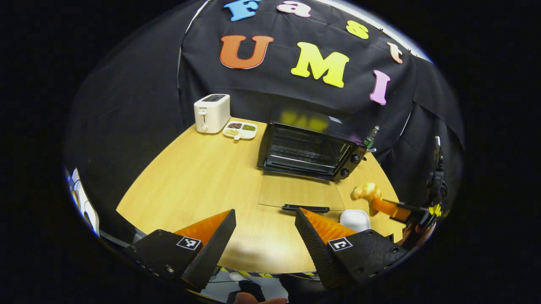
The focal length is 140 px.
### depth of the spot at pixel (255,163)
Close to 48.4 centimeters.

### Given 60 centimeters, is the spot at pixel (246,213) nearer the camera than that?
yes

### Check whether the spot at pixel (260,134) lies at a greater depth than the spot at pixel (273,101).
no

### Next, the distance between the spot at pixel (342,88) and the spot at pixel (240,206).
Somewhere around 89.2 centimeters.

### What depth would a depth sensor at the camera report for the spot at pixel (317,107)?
I'd say 75.5 centimeters.

